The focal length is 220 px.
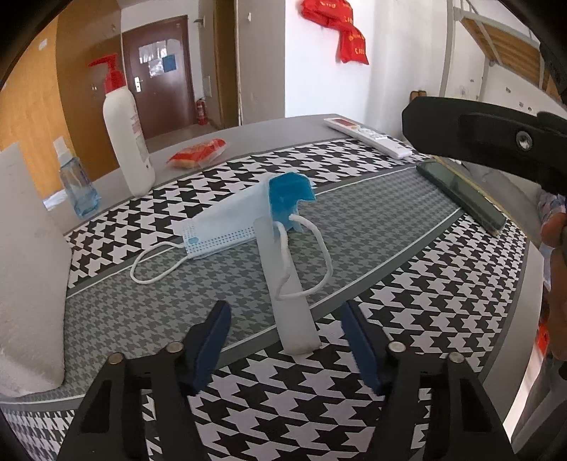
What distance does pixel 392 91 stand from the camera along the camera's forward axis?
1.33 meters

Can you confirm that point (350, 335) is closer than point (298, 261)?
Yes

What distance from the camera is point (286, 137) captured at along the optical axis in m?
0.35

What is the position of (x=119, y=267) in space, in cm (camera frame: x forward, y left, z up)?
(16.0, 15.4, -2.0)

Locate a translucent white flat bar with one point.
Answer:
(283,283)

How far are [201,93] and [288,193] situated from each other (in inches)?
149.55

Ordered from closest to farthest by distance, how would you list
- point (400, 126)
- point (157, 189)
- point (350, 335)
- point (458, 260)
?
1. point (350, 335)
2. point (458, 260)
3. point (157, 189)
4. point (400, 126)

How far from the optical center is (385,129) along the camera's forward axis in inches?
63.14

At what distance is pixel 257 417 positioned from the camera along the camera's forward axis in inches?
3.65

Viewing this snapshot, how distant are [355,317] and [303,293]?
0.05 meters

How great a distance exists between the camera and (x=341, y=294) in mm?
147

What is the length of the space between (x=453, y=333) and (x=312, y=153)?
286 mm

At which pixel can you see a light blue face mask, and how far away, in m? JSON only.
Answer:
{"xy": [226, 221], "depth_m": 0.175}

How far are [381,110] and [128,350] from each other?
202.4cm

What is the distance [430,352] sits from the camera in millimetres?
112

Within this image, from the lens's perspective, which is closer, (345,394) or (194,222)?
(345,394)

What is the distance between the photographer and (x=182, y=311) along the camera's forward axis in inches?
5.38

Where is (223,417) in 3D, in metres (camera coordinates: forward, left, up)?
(0.091, 0.035, -0.096)

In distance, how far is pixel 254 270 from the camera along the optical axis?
0.527 feet

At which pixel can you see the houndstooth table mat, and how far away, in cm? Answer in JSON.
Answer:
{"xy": [407, 294], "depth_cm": 14.4}
